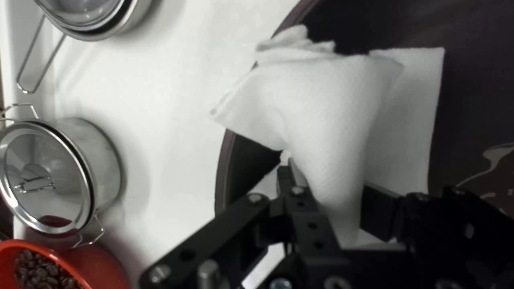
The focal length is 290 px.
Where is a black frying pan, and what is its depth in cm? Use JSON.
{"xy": [466, 26], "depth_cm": 15.6}
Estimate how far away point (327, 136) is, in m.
0.125
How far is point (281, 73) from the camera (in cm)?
13.2
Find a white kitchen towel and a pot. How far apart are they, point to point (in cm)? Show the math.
White kitchen towel: pixel (300, 105), depth ≈ 12.9 cm
Pot: pixel (59, 167), depth ≈ 23.4 cm
Difference across the image ≈ 17.8 cm
Depth difference = 23.4 - 12.9 = 10.5 cm
Distance = sqrt(difference across the image^2 + depth difference^2) = sqrt(17.8^2 + 10.5^2) = 20.7 cm
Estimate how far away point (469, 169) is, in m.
0.173
